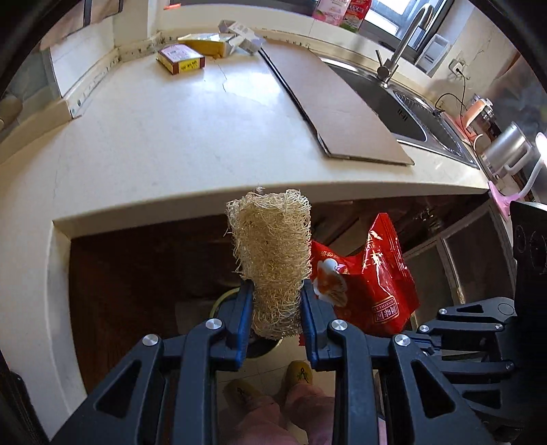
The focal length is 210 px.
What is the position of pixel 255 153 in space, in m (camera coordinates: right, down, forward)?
(-0.016, -0.077, 0.198)

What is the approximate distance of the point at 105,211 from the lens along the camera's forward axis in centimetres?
14.2

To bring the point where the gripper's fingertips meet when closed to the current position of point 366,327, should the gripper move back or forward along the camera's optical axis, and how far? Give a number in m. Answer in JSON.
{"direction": "back", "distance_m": 0.019}

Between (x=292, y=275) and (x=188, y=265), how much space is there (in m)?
0.315

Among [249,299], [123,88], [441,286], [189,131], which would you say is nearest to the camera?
[249,299]

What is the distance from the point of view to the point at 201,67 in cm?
26.7

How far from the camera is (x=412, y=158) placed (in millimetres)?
282

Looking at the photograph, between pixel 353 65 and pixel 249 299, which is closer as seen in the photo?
pixel 249 299

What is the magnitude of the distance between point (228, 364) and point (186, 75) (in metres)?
0.379

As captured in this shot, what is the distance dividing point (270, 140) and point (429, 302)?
3.442 feet

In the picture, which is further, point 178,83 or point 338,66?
point 338,66

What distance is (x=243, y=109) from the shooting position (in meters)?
0.228

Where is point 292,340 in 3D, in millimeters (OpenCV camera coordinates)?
(88, 467, 824)

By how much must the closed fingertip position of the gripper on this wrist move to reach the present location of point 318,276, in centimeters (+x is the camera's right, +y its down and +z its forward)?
(3.1, -0.5, 0.7)

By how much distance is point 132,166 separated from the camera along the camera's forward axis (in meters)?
0.163

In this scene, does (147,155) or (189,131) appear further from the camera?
(189,131)

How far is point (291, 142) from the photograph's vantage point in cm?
21.7

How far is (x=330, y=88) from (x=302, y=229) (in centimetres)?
33.9

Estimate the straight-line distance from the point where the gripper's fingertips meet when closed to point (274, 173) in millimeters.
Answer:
108

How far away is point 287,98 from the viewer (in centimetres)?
26.3

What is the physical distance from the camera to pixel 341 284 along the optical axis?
124mm

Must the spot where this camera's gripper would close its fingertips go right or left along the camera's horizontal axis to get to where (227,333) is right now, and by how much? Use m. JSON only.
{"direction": "left", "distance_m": 0.018}

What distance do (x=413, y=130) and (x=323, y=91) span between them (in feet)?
1.172

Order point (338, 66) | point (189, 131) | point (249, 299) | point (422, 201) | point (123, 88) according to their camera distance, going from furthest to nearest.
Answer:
point (338, 66)
point (422, 201)
point (123, 88)
point (189, 131)
point (249, 299)

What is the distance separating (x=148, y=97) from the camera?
21.3 centimetres

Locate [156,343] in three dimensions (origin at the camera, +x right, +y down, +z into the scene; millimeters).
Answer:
(-43, 41, 62)

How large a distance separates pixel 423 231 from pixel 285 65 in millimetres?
887
